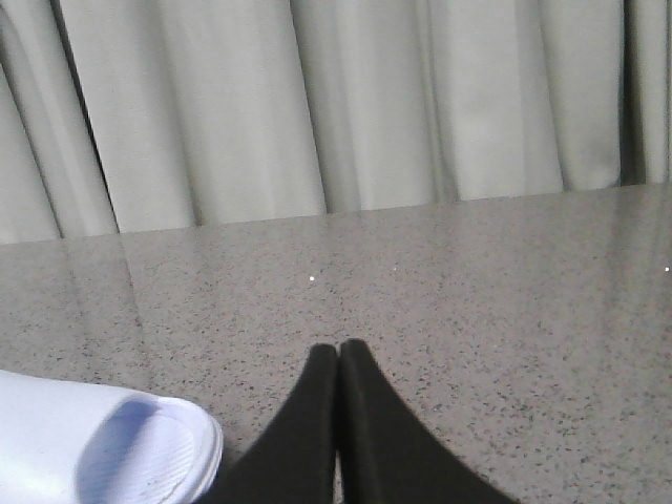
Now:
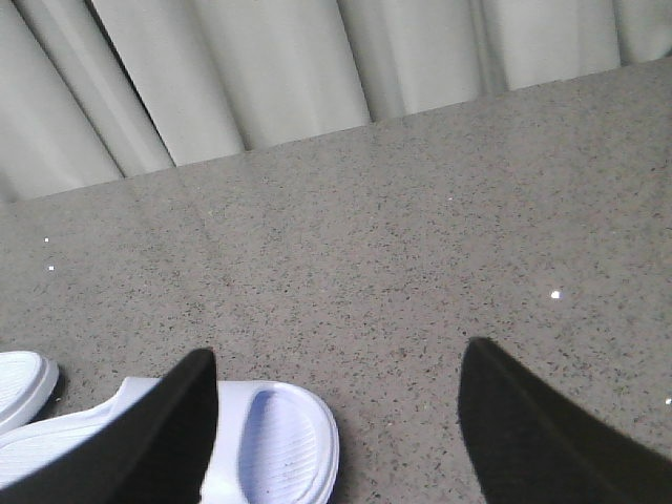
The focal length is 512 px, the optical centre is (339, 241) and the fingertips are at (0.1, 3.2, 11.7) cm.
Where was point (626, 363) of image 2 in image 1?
[571, 407]
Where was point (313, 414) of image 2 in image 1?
[197, 425]
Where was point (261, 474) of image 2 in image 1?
[116, 494]
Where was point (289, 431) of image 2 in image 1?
[164, 449]
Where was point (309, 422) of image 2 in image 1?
[191, 435]
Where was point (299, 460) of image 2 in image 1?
[166, 477]
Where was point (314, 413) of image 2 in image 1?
[199, 424]
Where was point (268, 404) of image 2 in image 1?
[147, 423]
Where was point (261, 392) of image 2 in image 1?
[137, 403]
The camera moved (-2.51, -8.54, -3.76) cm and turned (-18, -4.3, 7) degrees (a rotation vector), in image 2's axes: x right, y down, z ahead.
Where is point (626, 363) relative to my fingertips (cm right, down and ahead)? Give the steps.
Same point in image 1: (571, 407)
Lens distortion: small
With the camera's turn undone = (571, 407) rotated by (18, 4.3, -7) degrees = (617, 213)
Disparity in y = 213 - 363 = -150 px
Pixels from centre = 213 - 241 = -28 px
Depth = (focal length · move down - pixels from centre · move ahead) / disparity = (512 · (-8.54) - (-28) · (-3.76)) / (-150) = (-4372.48 - 105.28) / (-150) = -4477.76 / (-150) = 29.9 cm
Right of the camera ≈ 16.5 cm
Down from the camera ≈ 7.1 cm
Offset = (right, down, depth) - fingertips = (16.5, 7.1, 29.9) - (0.1, 3.2, 11.7) = (16.4, 3.9, 18.2) cm
Is that point where the fingertips would close? no
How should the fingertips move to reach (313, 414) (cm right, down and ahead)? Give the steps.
Same point in image 1: (197, 425)
Lens distortion: small
With the camera's turn undone = (197, 425) rotated by (18, 4.3, -7) degrees = (257, 268)
Disparity in y = 268 - 414 = -146 px
Pixels from centre = 268 - 241 = 27 px
Depth = (focal length · move down - pixels from centre · move ahead) / disparity = (512 · (-8.54) - 27 · (-3.76)) / (-146) = (-4372.48 - (-101.52)) / (-146) = -4270.96 / (-146) = 29.3 cm
Right of the camera = (x - centre x) · depth / focal length = (313 - 339) · 29.3 / 512 = -1.5 cm
Down from the camera = (y - centre y) · depth / focal length = (414 - 241) · 29.3 / 512 = 9.9 cm
Offset = (right, down, depth) - fingertips = (-1.5, 9.9, 29.3) - (0.1, 3.2, 11.7) = (-1.6, 6.7, 17.6) cm
Is that point where the fingertips would close? no
